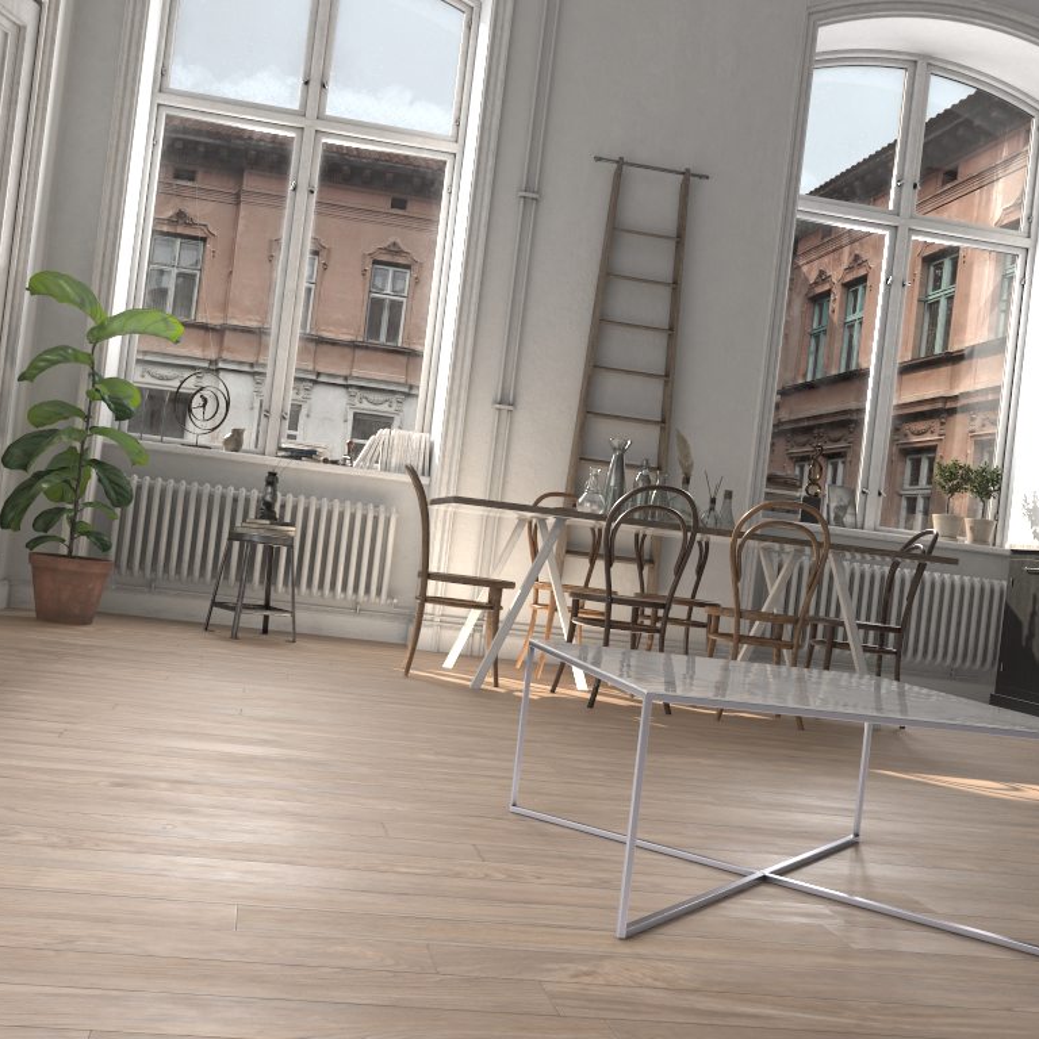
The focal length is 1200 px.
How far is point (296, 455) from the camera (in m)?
6.694
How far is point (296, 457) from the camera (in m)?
6.696
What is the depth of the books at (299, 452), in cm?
670.4
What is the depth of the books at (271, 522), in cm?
614.1
